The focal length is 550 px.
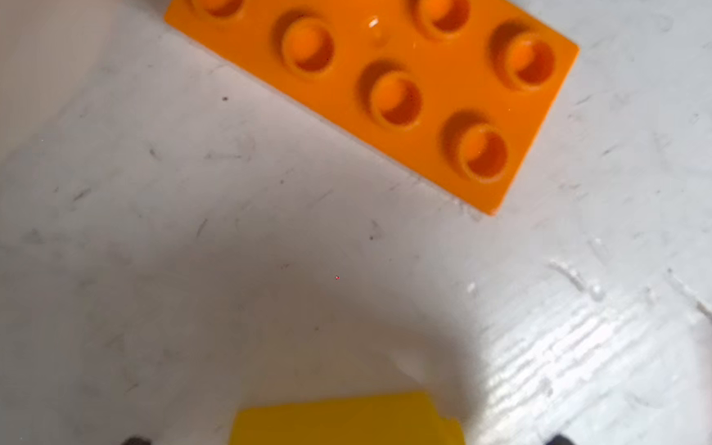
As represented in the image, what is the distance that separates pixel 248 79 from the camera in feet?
0.348

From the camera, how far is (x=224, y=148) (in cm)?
10.7

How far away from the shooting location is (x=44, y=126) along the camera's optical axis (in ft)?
0.341

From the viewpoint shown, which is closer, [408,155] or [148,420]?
[408,155]

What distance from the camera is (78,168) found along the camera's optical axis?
105mm

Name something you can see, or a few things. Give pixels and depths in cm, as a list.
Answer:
- orange lego (373, 25): 8.8 cm

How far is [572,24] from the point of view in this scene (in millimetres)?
110

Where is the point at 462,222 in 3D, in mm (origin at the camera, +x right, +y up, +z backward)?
(22, 1, -114)

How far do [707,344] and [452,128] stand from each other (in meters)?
0.075

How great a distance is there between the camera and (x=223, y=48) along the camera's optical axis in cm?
8.7

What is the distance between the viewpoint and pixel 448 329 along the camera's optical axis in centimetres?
11.6

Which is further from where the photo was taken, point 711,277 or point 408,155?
point 711,277

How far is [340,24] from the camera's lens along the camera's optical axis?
88mm

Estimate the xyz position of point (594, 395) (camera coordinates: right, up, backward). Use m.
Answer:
(0.049, -0.033, -0.121)

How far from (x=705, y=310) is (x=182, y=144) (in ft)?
0.369

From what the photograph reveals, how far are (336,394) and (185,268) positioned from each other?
3.8 cm

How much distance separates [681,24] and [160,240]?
0.114 metres
